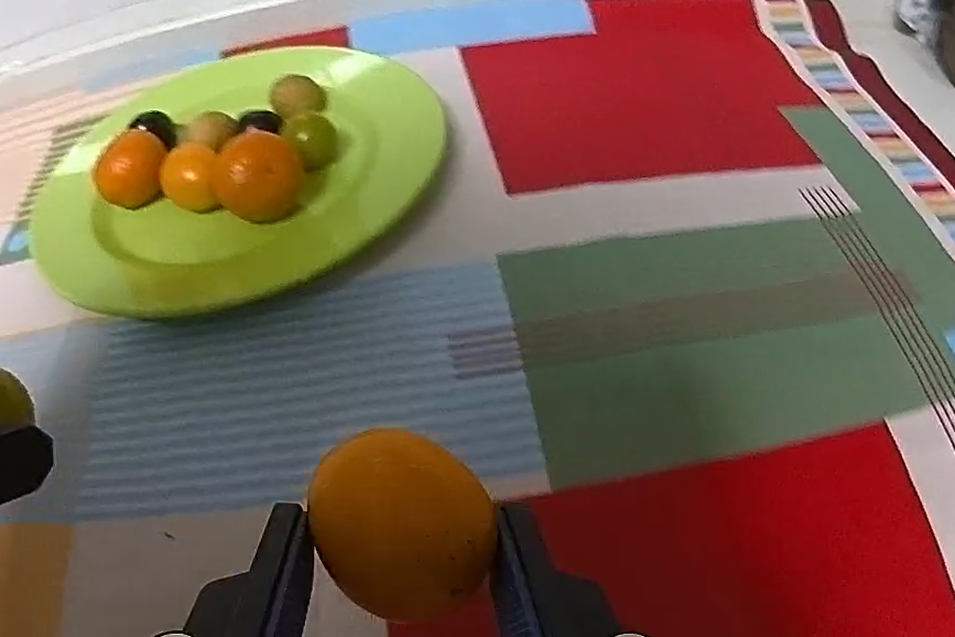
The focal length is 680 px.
Direction check: does moving the green plate at column 154, row 260 to the orange fruit at column 404, row 533 mean going left or right in the image?
right
Is the green plate at column 154, row 260 supposed to come closer to the camera or go farther from the camera to get to the orange fruit at column 404, row 533?
closer
in the photo, does the green plate at column 154, row 260 have to go down or up to get to the orange fruit at column 404, row 533?
down
Is the gripper opening of 0.018 meters too narrow to fit around the orange fruit at column 404, row 533? Return a boolean.
true
